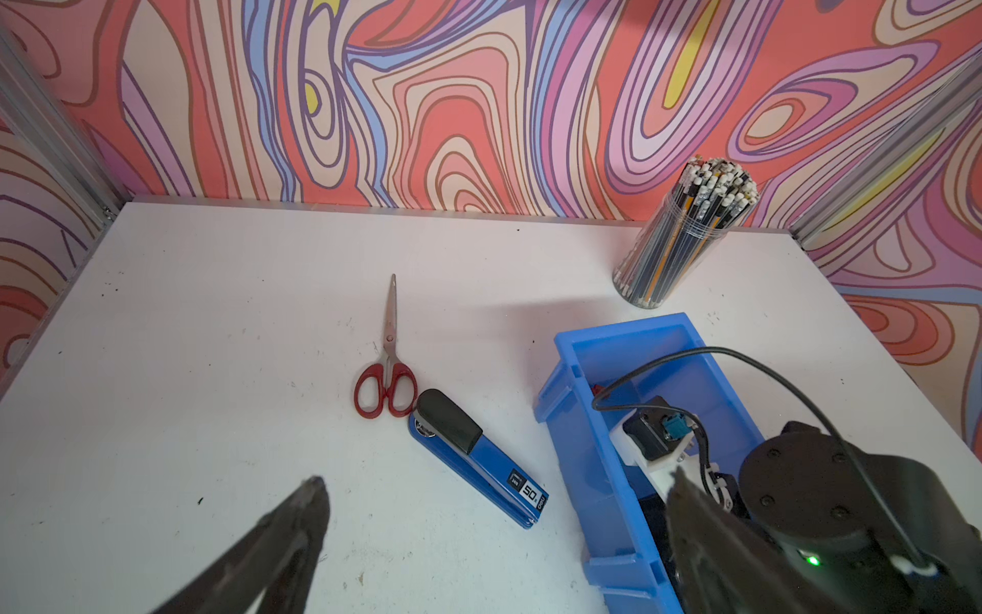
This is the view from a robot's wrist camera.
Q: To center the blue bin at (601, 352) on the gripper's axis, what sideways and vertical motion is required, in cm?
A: 11.2 cm right; 11.5 cm down
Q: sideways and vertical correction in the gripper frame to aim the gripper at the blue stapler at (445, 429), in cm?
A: 4.2 cm left; 14.1 cm down
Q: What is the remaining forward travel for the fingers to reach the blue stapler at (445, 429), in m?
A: about 0.158 m
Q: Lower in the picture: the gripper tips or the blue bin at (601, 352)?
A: the gripper tips
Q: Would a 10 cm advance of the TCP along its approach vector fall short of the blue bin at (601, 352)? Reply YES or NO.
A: YES
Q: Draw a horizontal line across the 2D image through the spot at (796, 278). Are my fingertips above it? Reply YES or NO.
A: NO
